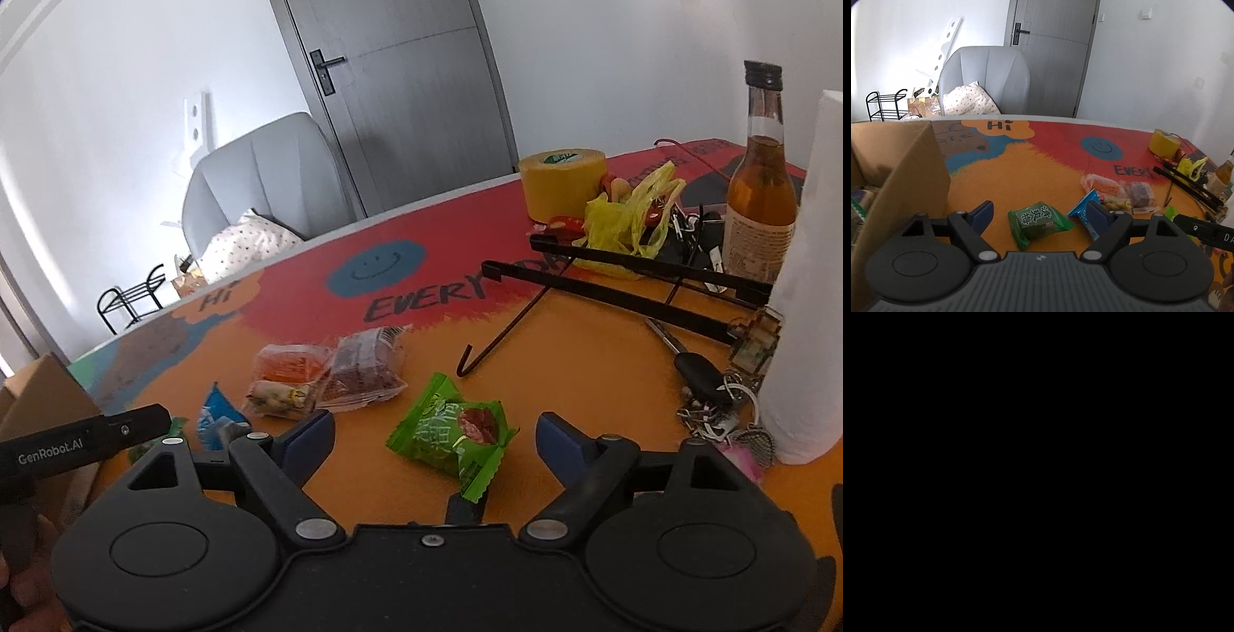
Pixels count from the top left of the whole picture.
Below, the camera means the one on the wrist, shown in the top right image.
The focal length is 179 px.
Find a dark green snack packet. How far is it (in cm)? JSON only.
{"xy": [1036, 220], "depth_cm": 16.4}
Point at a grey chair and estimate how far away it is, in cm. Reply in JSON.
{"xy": [985, 79], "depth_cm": 86.2}
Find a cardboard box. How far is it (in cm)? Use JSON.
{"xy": [899, 165], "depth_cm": 9.0}
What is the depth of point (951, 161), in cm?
26.2
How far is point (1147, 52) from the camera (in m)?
0.812
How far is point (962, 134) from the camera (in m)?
0.330
